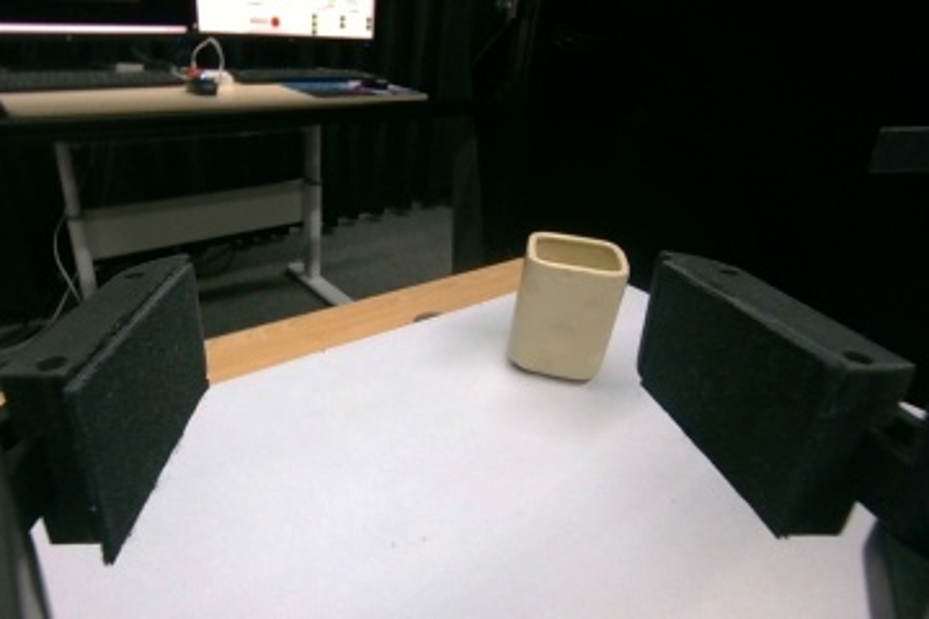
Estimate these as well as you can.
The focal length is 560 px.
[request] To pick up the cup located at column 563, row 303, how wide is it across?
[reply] Roughly 8.0 centimeters.
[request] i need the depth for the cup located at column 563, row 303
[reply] Close to 45.5 centimeters.
